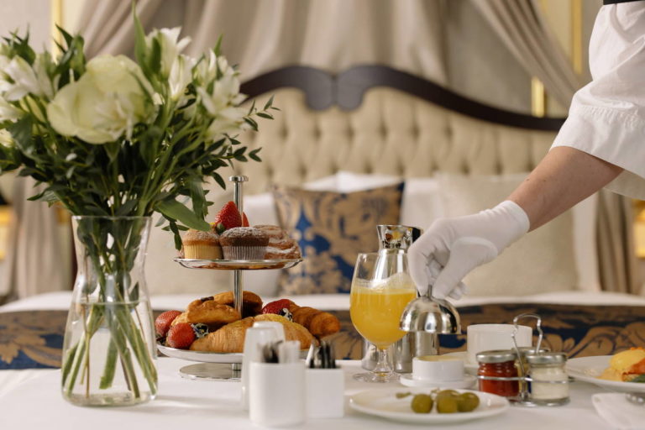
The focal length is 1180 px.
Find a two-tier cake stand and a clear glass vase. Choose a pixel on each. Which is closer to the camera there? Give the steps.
Two-tier cake stand: pixel (238, 266), depth: about 170.8 cm
Clear glass vase: pixel (110, 316), depth: about 145.8 cm
Depths: 145.8 < 170.8
Closer to the camera: clear glass vase
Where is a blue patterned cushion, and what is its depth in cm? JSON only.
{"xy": [332, 233], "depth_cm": 314.5}
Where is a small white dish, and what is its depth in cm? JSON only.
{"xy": [406, 415], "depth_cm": 137.4}
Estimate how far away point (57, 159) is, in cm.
143.1
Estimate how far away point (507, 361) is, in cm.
148.7
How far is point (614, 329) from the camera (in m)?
2.407
